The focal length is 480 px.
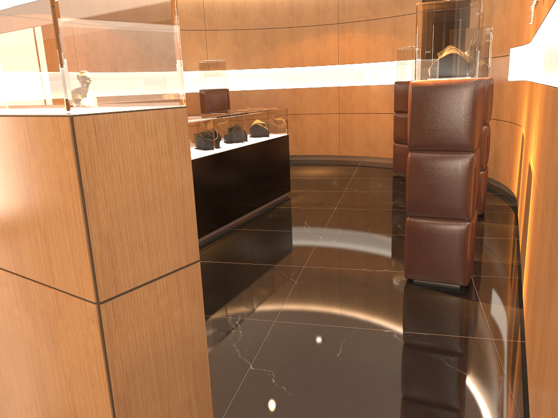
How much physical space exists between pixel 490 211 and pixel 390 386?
3.75 meters

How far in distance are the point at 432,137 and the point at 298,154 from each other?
263 inches

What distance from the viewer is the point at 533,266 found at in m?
2.43

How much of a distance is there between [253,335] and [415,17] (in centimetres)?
696

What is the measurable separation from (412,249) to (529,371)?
57.2 inches

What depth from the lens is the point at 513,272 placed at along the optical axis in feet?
12.5

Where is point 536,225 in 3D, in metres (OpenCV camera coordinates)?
(1.31, 0.08, 2.45)

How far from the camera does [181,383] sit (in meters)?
1.64

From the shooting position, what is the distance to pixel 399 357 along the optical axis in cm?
271

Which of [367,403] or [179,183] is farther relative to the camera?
[367,403]

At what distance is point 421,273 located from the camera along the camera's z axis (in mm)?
3616

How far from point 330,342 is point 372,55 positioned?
7.13 meters

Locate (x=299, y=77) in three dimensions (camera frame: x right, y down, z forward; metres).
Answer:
(0.42, -2.62, 9.58)

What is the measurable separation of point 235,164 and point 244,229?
75 centimetres

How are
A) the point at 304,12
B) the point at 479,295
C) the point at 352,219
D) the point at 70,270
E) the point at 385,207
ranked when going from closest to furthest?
the point at 70,270 < the point at 479,295 < the point at 352,219 < the point at 385,207 < the point at 304,12

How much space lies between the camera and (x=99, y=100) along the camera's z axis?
4.19 feet

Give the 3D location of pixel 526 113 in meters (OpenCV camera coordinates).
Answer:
(2.43, -0.94, 4.75)

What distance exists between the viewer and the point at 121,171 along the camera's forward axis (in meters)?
1.35

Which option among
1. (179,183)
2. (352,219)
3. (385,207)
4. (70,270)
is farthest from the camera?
(385,207)

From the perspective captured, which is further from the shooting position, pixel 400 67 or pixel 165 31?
pixel 400 67

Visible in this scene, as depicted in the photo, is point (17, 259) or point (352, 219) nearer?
point (17, 259)

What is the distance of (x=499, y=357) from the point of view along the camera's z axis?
105 inches

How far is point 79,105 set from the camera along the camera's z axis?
123 centimetres
